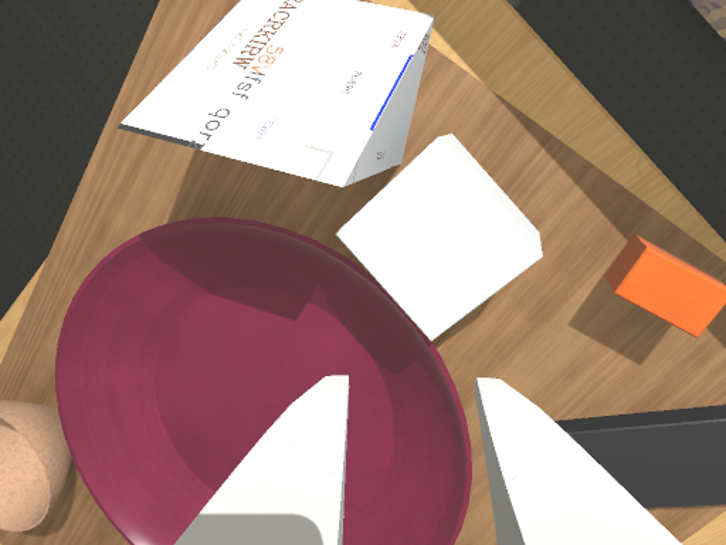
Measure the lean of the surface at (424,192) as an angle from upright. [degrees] 90
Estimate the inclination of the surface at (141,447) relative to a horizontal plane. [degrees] 32
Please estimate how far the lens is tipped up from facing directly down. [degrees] 22
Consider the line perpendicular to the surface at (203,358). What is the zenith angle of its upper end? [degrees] 0
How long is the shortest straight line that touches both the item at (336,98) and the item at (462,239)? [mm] 7
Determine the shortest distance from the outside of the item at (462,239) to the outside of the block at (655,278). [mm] 39
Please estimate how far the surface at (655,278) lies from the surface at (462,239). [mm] 87
